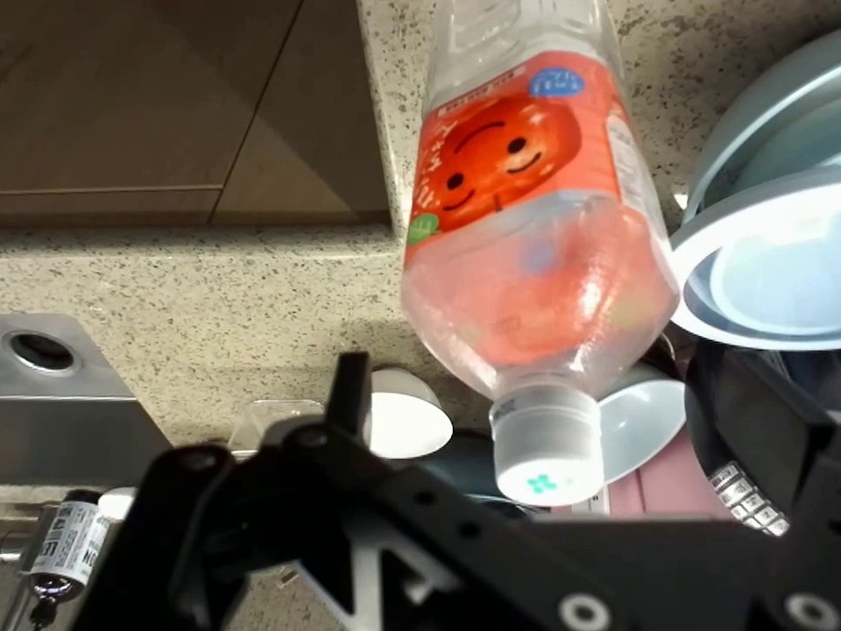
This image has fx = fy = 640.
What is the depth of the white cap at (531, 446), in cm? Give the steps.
Real size ~ 3.0 cm
Edge pixels: (493, 449), (601, 442)
Size in the image = sqrt((601 - 493)**2 + (449 - 442)**2) = 108 px
Distance = focal length * real size / size in the image = 640 * 3.0 / 108 = 17.8 cm
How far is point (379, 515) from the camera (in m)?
0.089
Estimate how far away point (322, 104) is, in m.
0.728
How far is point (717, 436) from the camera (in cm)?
44.1
